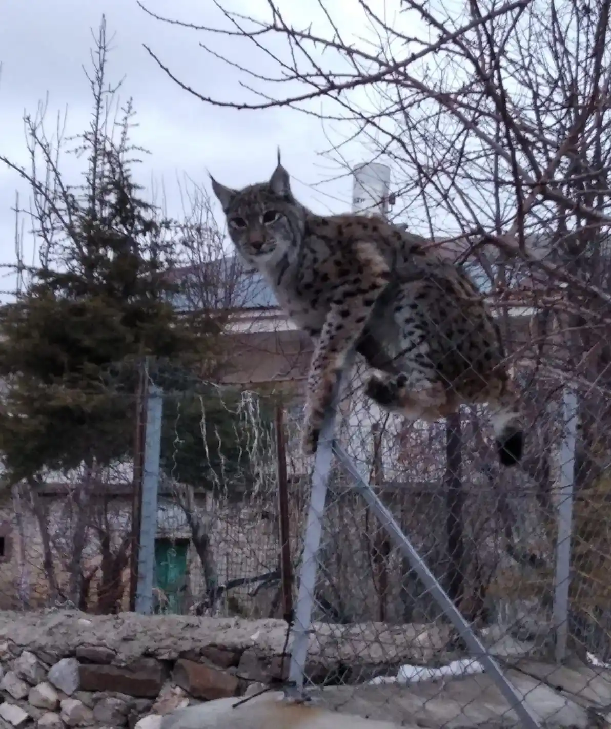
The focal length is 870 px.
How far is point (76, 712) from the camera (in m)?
5.172
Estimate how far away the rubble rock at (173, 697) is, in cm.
502.0
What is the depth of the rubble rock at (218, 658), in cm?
497.3
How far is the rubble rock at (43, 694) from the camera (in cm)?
532.4
